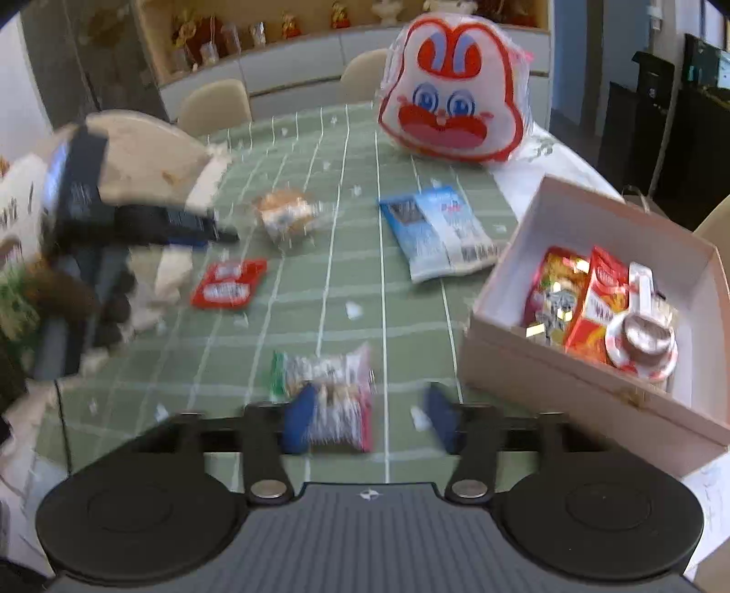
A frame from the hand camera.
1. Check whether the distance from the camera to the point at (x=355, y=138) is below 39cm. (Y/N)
N
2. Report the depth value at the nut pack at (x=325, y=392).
I'd say 21.3cm.
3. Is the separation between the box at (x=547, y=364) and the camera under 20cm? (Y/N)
Y
